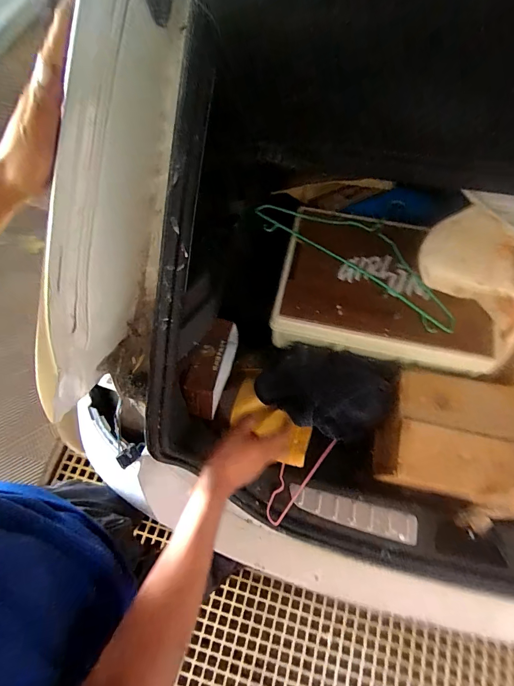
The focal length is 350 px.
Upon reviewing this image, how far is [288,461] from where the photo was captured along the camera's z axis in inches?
26.31

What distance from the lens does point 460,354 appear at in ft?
2.033

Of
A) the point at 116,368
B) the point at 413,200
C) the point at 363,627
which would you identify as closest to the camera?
the point at 116,368

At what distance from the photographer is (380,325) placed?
0.644m

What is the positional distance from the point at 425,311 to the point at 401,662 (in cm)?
54.7

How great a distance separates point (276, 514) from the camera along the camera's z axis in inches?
27.01

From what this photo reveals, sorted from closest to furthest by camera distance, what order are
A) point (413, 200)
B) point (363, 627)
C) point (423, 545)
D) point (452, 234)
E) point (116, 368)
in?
point (116, 368), point (363, 627), point (452, 234), point (423, 545), point (413, 200)

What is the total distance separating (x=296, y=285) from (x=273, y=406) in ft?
0.827

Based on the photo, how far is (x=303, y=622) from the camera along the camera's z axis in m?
0.475

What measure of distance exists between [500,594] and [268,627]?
1.550ft

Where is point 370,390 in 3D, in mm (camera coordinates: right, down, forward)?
(218, 92, 661)

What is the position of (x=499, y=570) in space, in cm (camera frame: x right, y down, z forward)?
(44.2, 41.4, 61.2)

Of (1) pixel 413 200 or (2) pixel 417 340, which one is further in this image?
(1) pixel 413 200

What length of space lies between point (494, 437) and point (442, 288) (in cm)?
28.0

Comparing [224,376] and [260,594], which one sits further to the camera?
[224,376]

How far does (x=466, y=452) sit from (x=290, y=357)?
0.365m

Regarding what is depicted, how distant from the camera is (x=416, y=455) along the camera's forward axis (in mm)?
596

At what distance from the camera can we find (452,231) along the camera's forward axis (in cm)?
58.7

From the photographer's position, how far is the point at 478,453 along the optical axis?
59.8 centimetres

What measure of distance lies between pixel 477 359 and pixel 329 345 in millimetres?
265

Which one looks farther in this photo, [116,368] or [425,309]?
[425,309]

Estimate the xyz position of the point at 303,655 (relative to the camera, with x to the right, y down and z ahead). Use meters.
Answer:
(0.065, 0.431, 0.461)

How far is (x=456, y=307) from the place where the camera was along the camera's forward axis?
0.650 metres
